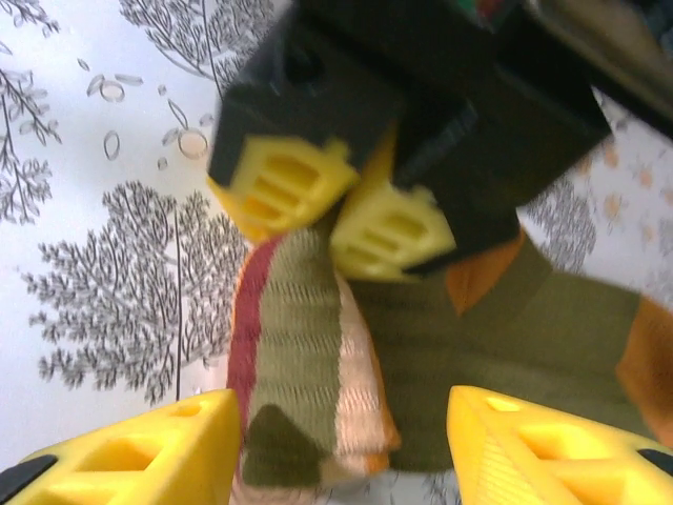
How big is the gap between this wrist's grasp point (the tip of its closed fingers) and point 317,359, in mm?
14

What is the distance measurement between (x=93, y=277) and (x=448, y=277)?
115 millimetres

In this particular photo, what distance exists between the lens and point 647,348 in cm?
20.5

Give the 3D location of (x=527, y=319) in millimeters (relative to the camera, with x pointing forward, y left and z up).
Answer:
(176, -81, -29)

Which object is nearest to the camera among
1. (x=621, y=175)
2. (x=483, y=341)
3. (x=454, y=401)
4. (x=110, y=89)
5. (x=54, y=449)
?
(x=54, y=449)

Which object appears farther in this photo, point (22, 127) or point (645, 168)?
point (645, 168)

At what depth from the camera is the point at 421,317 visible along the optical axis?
5.80 inches

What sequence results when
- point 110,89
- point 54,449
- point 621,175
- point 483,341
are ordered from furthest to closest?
point 621,175 > point 483,341 > point 110,89 > point 54,449

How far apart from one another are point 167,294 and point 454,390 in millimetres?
80

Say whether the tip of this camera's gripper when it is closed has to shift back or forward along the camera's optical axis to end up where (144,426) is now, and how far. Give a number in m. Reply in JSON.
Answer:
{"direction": "back", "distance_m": 0.021}

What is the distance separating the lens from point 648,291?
25.2 cm

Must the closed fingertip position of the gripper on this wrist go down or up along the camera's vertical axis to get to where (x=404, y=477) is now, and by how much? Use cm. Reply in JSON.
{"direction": "down", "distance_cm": 4.3}

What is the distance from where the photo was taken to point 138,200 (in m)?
0.116

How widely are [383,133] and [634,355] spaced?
209mm

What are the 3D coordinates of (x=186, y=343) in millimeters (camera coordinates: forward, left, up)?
(115, 43, -26)

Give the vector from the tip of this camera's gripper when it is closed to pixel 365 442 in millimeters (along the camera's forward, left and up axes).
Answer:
(8, -5, -12)

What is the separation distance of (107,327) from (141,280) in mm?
15

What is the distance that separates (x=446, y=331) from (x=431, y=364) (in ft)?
0.044

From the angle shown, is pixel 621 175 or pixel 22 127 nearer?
pixel 22 127

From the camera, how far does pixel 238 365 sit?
0.107 metres

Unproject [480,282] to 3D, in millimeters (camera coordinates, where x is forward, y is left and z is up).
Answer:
(164, -56, -12)

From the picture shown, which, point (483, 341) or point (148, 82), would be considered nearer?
point (148, 82)

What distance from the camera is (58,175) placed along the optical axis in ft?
0.353

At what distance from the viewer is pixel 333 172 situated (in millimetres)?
72

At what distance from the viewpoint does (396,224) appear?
82mm

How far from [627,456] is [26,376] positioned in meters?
0.123

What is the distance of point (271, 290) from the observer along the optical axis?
0.331 ft
